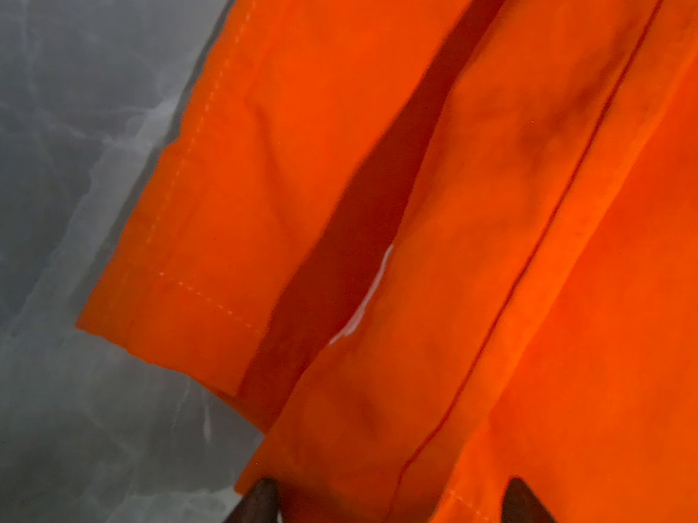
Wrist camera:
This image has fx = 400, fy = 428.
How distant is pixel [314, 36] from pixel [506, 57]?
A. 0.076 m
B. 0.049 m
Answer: B
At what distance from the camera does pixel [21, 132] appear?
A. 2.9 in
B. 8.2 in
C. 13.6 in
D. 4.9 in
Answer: D
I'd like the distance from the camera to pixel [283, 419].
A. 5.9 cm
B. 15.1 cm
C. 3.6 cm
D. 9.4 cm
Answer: D
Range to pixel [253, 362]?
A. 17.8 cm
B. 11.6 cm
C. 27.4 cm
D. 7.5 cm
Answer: B
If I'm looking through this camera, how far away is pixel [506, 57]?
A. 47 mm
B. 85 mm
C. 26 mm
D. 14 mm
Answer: B
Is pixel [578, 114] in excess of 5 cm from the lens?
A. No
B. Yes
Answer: B
